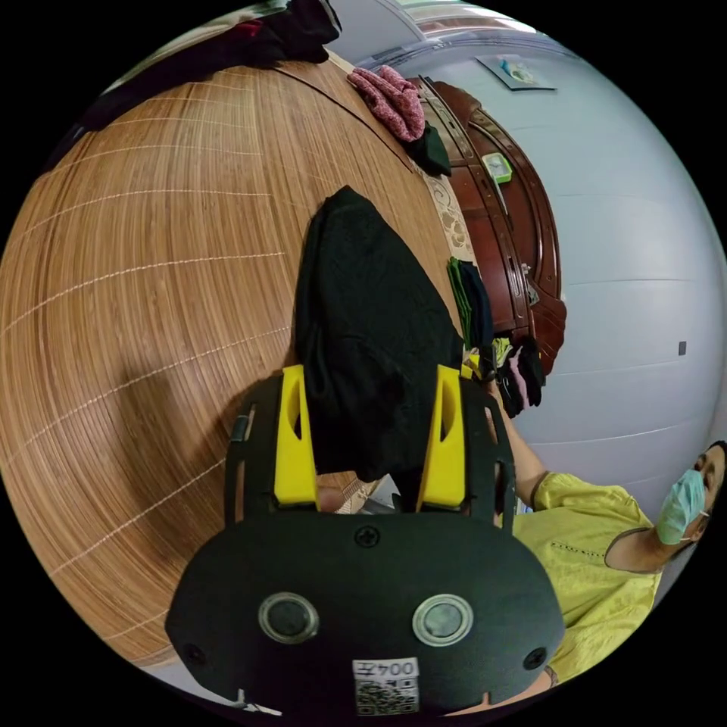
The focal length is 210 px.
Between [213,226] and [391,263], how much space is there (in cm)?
23.2

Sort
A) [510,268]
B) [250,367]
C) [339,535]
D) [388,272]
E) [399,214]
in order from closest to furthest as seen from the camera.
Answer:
1. [339,535]
2. [250,367]
3. [388,272]
4. [399,214]
5. [510,268]

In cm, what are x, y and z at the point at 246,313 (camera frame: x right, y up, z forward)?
(-9.5, 4.5, 15.0)

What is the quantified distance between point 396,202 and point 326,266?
1.323ft

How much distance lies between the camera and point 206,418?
0.117 meters

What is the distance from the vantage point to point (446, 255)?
0.790m

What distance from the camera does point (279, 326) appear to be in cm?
17.4

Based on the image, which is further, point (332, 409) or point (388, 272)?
point (388, 272)

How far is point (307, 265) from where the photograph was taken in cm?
18.6

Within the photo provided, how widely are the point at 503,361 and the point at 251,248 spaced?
1.092 meters

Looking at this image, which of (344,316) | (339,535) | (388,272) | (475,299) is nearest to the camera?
(339,535)

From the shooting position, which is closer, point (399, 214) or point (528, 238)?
point (399, 214)

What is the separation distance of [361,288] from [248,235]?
12.8cm

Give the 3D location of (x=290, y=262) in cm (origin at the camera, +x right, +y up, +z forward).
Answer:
(-7.4, 10.5, 18.7)

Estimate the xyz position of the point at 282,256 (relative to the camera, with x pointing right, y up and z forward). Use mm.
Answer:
(-80, 109, 180)

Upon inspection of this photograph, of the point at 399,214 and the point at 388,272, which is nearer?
the point at 388,272

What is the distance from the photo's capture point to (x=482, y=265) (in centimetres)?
97.6

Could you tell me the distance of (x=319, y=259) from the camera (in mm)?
183

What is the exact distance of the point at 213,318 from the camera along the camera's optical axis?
0.128m

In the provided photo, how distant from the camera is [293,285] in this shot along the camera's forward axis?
18.8 cm

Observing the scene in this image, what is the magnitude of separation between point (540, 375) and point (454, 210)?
977 millimetres

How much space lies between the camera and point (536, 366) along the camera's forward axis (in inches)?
35.32

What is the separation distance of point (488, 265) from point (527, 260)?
305 mm
